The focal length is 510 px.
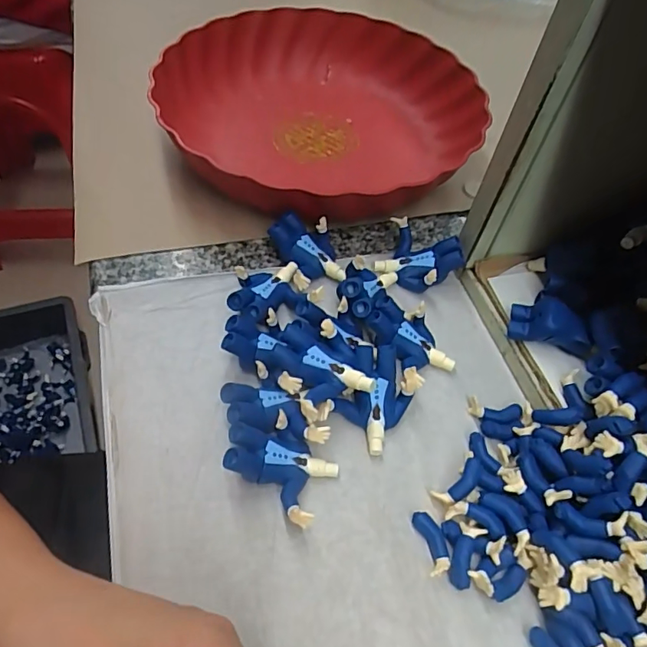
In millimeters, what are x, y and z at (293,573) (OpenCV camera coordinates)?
(-14, 115, 233)

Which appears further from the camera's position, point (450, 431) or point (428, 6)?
point (428, 6)

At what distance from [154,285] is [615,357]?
0.868 feet

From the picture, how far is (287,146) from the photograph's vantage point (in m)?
0.42

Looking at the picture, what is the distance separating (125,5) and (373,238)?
605mm

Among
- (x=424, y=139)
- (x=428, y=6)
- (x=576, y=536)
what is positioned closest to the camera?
(x=576, y=536)

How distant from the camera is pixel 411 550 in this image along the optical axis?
0.24m

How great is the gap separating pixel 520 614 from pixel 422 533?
53 mm

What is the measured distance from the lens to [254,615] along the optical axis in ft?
0.72

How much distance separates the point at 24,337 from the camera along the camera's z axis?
1083 millimetres

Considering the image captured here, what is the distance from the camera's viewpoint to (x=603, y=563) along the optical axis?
0.733 feet

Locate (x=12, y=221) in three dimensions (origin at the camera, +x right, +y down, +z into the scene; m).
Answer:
(-0.695, -0.227, 1.127)

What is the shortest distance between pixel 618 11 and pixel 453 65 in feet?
0.70

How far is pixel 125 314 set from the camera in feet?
1.00

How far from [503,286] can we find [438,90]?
0.657ft

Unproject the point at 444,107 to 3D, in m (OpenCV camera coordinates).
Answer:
(0.099, -0.177, 0.427)

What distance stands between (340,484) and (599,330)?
162 mm

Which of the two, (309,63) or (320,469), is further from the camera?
(309,63)

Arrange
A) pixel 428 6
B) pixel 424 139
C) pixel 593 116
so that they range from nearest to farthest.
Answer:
pixel 593 116 → pixel 424 139 → pixel 428 6

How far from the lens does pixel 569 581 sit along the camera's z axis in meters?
0.22

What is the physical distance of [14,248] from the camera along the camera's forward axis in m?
1.23

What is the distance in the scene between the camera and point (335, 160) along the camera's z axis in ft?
1.36

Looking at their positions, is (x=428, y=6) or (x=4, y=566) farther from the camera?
(x=428, y=6)
